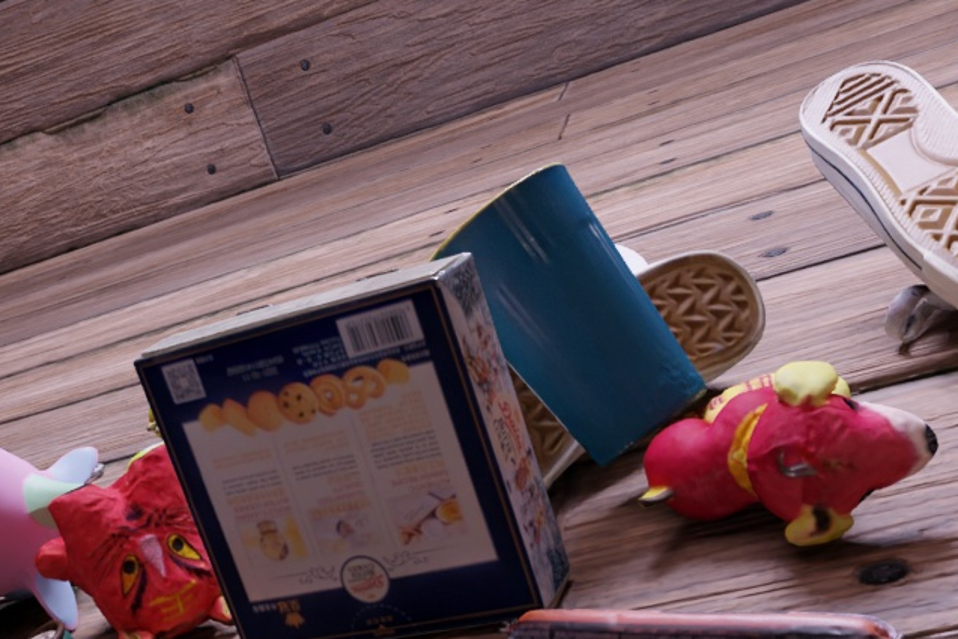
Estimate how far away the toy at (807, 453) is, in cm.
56.0
